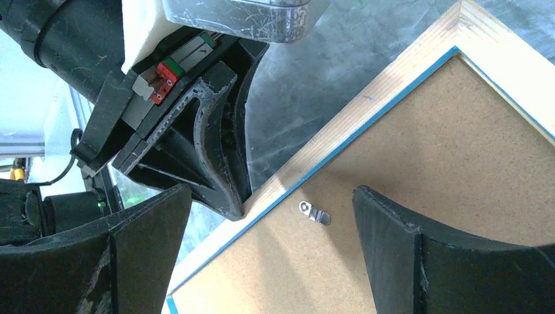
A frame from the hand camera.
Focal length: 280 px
The small metal clip @ <315, 212> is at a depth of 17.2 centimeters.
When pixel <316, 108> and pixel <266, 19> are compared by distance to the camera, the closer is pixel <266, 19>.
Between pixel <188, 296> and pixel <340, 225>, the more distant from the lens is pixel <188, 296>.
A string stretched from pixel <266, 19> to pixel <340, 225> would measure 12.4 centimeters.
The z-distance from the camera to pixel <91, 236> is 7.9 centimeters.
The range from the camera to pixel <14, 60> is 45.8 centimeters.
